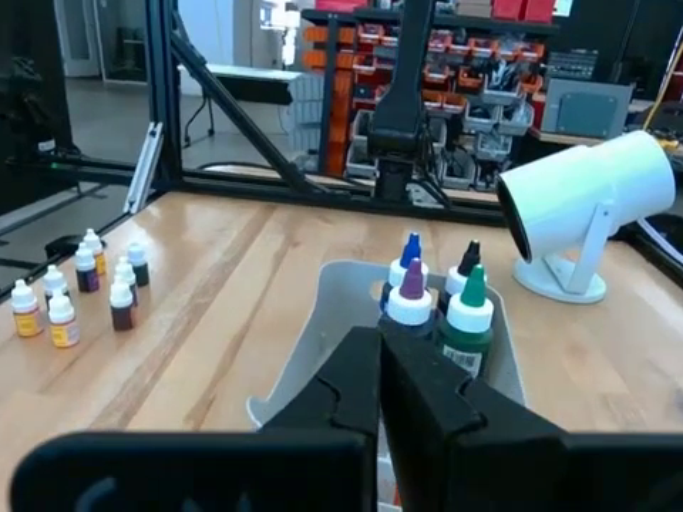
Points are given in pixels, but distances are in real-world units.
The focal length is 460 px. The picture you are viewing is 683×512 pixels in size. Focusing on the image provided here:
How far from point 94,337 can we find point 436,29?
2.103 metres

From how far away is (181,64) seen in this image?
70.2 cm

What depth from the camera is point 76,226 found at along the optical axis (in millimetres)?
2418

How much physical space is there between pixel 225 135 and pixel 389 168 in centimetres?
322.9

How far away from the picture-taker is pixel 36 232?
7.614 feet

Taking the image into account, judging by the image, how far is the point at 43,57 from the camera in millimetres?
2481

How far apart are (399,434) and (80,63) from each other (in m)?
5.590

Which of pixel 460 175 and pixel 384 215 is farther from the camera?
pixel 460 175

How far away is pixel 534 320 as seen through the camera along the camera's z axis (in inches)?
18.67

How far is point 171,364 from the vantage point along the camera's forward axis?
1.189ft

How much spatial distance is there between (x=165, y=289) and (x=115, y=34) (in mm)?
5182

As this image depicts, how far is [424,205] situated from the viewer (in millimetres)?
719

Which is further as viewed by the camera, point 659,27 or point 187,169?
point 659,27

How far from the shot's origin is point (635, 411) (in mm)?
363

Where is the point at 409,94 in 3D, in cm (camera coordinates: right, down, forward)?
(9.6, -23.0, 65.9)

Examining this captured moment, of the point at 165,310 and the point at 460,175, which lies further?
the point at 460,175

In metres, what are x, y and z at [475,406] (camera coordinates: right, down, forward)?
(0.019, 0.021, 0.066)
